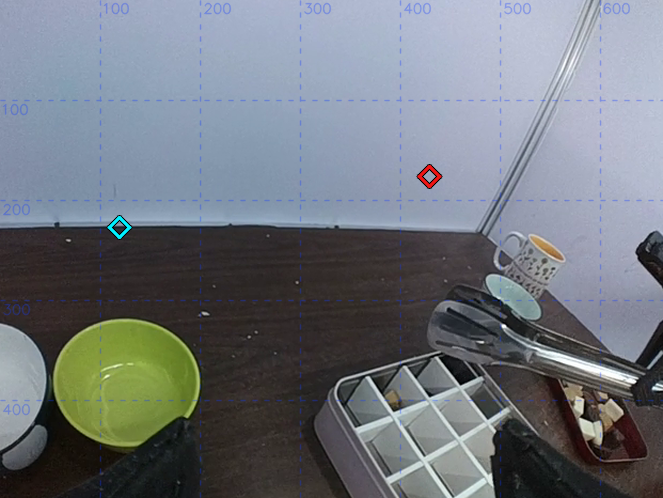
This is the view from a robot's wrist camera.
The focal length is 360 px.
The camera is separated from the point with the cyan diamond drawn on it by 17 inches.
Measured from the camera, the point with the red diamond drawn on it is 28 inches away.
